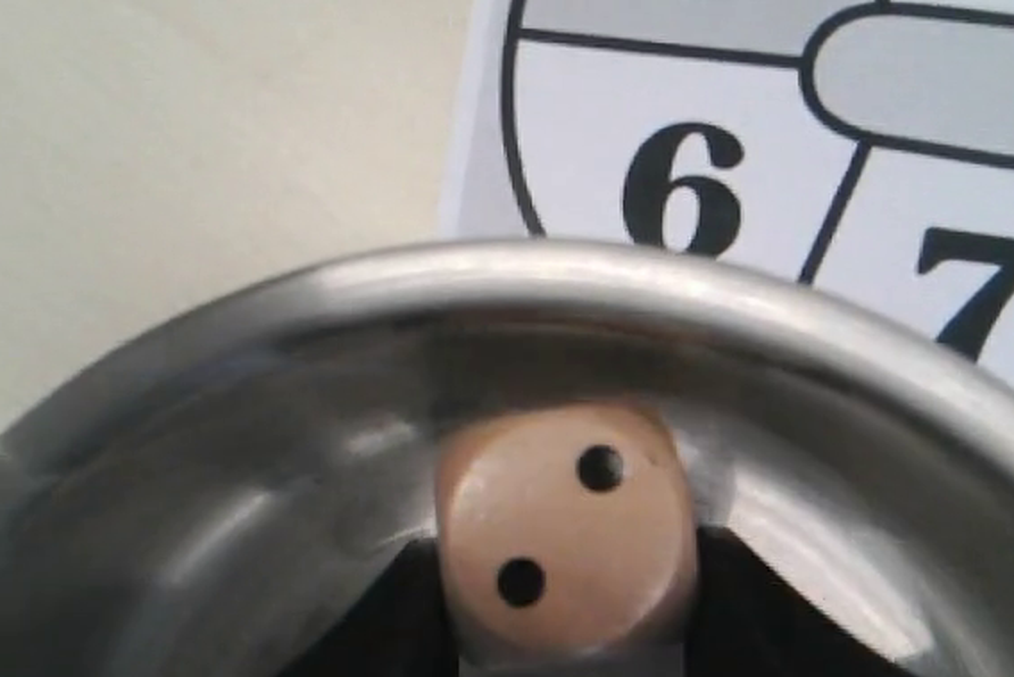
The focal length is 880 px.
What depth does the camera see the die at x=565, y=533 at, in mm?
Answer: About 106 mm
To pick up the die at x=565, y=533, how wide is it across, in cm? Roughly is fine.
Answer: About 3 cm
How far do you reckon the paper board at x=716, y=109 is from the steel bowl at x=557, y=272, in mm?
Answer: About 59 mm
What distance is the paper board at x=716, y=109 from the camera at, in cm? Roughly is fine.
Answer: About 14 cm
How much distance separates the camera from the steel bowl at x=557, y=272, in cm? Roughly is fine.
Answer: About 10 cm
